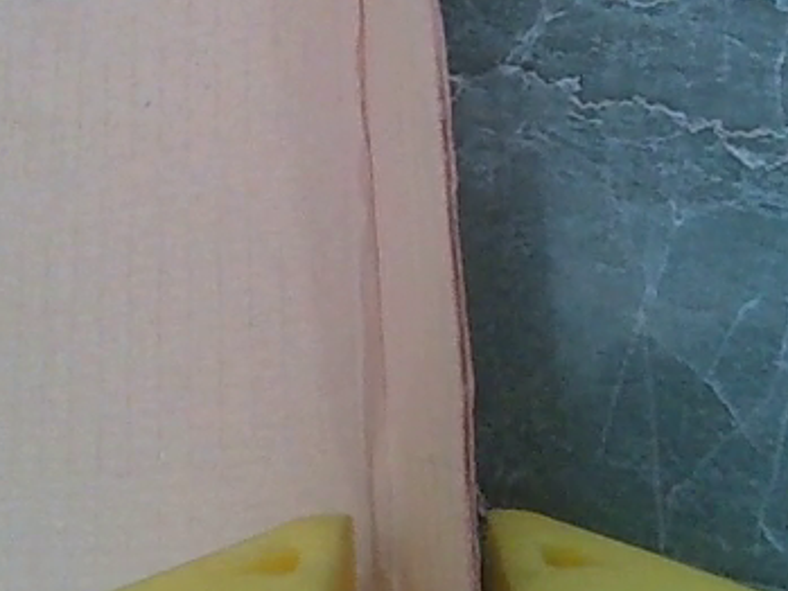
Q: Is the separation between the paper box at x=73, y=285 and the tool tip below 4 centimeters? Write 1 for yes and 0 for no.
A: 0
